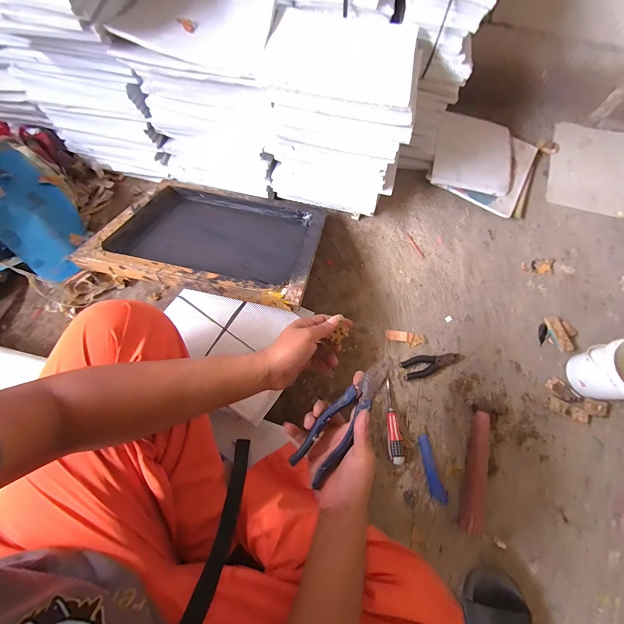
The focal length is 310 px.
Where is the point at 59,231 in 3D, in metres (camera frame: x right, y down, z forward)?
(-0.558, -0.178, 0.678)

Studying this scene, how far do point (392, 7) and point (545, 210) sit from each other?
0.63m

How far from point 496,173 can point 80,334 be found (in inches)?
38.97

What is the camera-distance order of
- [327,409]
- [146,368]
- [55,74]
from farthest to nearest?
1. [55,74]
2. [327,409]
3. [146,368]

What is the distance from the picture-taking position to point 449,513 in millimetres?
620

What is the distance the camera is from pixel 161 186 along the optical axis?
2.532 ft

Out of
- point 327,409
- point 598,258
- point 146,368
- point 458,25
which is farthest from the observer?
point 598,258

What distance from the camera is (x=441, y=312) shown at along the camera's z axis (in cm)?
76.4

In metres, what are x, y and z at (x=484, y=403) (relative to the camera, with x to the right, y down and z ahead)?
(0.374, 0.198, 0.667)

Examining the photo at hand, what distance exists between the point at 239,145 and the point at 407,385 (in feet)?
2.23

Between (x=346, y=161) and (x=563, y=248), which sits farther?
(x=563, y=248)

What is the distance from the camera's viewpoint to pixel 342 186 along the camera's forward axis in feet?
2.43

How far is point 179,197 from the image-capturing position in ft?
2.56

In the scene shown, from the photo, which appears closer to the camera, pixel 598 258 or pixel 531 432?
pixel 531 432

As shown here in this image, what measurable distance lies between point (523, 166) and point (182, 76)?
86.5 cm

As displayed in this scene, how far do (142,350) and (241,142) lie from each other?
0.54 m

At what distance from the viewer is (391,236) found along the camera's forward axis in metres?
0.82

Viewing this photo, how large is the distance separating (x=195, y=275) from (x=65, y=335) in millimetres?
226

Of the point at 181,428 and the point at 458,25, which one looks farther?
the point at 458,25

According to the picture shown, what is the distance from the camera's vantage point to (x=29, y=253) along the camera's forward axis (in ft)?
2.19

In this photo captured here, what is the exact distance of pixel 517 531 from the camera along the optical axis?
0.61 meters

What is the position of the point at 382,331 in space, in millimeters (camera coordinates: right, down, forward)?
(170, 47, 745)

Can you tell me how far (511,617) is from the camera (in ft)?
1.77
